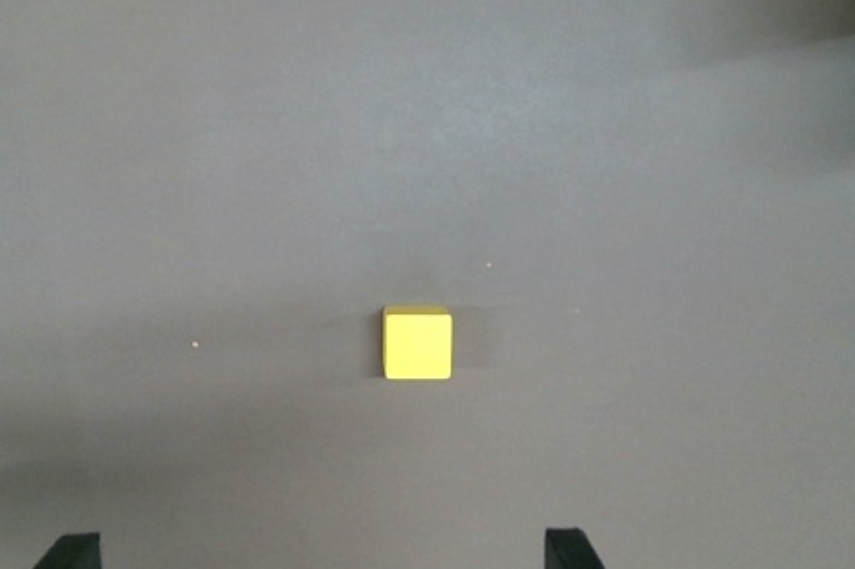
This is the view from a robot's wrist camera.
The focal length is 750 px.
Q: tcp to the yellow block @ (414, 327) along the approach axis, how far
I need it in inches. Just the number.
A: 16
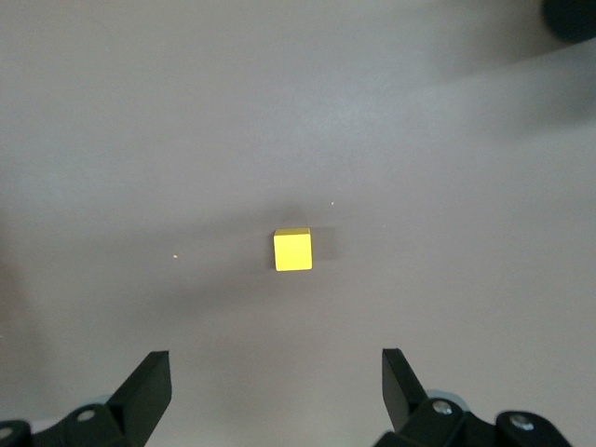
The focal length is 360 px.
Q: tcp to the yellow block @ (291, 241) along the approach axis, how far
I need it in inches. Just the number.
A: 13
